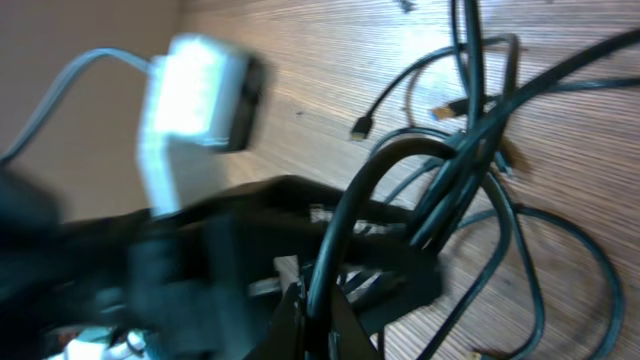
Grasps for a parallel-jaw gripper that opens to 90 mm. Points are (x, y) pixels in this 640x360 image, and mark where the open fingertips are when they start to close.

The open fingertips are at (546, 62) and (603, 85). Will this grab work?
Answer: No

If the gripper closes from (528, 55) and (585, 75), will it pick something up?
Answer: No

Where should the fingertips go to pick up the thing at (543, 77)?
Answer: [[518, 80], [549, 103]]

